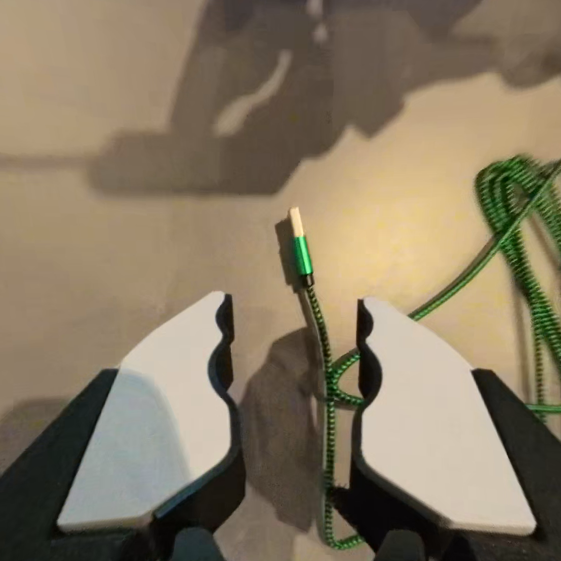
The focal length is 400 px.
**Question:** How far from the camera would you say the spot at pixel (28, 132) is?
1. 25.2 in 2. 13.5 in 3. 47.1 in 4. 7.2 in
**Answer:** 4. 7.2 in

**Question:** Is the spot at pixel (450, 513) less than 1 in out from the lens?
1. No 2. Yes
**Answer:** 1. No

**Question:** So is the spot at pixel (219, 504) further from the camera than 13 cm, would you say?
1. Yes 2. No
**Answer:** 2. No

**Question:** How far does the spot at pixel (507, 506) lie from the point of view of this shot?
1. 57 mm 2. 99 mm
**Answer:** 1. 57 mm

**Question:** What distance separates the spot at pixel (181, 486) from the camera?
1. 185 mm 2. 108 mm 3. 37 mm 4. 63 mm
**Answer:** 4. 63 mm

